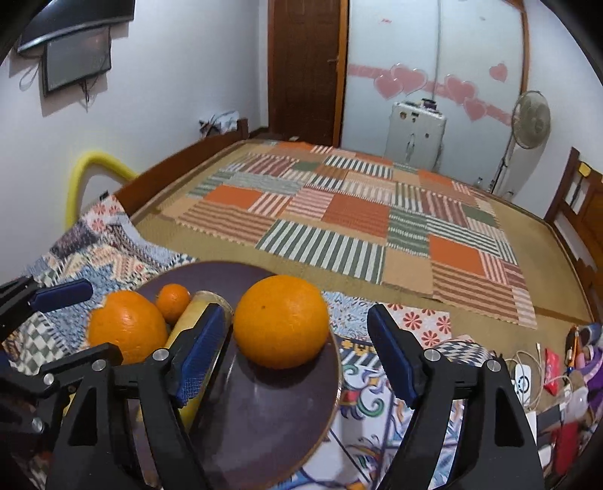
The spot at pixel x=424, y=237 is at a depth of 22.8 in.
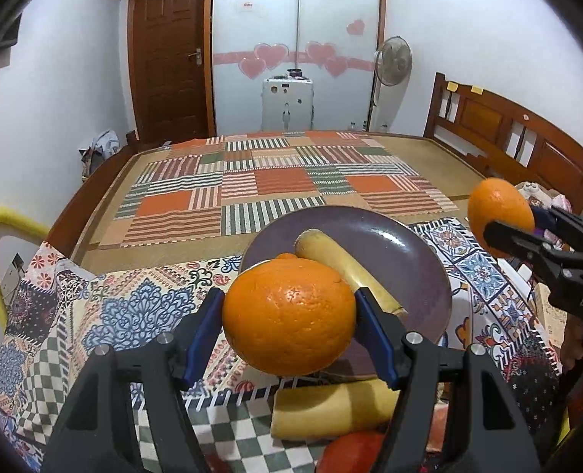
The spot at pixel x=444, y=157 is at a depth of 44.4 in.
